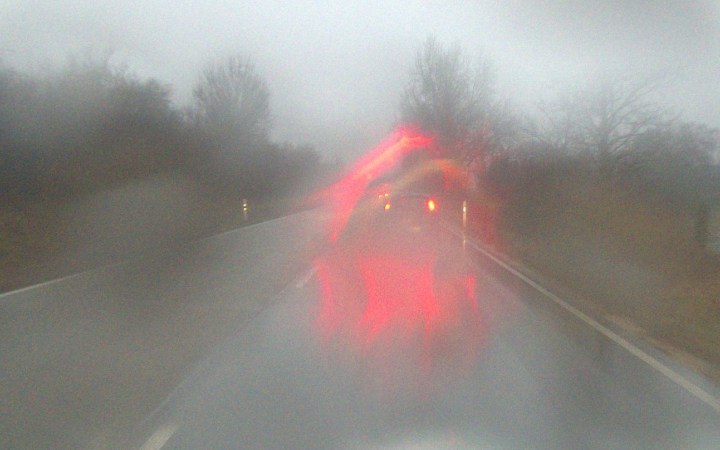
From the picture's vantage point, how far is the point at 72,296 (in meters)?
12.4

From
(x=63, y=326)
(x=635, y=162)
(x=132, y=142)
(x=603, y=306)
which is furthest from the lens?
(x=132, y=142)

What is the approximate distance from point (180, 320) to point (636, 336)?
5129mm

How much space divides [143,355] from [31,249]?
45.7 feet

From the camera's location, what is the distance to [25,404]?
658 cm

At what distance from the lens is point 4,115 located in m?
25.2

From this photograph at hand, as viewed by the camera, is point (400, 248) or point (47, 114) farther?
point (47, 114)

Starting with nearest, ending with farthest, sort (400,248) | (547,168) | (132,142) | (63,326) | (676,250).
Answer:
(63,326) < (676,250) < (400,248) < (132,142) < (547,168)

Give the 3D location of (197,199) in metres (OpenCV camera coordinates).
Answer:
(-8.03, -1.25, 44.99)

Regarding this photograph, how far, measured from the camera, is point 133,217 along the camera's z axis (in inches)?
1246

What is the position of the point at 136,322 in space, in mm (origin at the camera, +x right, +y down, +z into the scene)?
(-2495, 1031, 10257)

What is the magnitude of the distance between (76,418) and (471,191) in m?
32.7

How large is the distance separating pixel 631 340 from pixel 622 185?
18.6 metres

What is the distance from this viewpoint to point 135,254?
792 inches

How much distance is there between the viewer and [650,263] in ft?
71.5

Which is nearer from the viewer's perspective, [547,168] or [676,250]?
[676,250]

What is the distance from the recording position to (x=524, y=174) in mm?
36610

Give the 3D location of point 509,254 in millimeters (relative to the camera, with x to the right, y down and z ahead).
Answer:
(3621, 675, 21699)

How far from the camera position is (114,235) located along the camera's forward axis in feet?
89.5

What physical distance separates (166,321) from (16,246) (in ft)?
38.7

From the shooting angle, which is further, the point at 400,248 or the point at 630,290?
the point at 400,248

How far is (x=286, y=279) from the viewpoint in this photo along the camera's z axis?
15387 millimetres

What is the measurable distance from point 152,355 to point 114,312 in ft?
10.2
